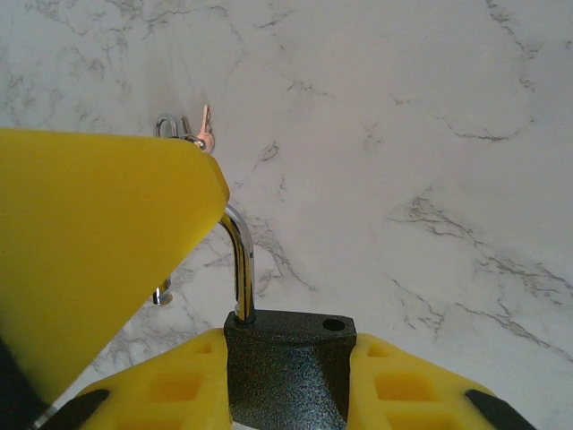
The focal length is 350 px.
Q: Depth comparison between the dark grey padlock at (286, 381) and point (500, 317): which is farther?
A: point (500, 317)
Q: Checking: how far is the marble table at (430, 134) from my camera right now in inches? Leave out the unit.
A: 6.0
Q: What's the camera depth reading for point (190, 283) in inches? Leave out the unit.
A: 9.2
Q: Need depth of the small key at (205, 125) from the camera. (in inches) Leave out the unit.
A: 8.7
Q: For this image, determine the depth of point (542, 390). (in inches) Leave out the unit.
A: 5.3
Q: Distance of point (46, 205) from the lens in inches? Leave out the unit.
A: 1.6
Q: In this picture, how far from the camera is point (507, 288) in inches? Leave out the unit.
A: 5.5
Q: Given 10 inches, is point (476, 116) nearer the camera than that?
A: yes
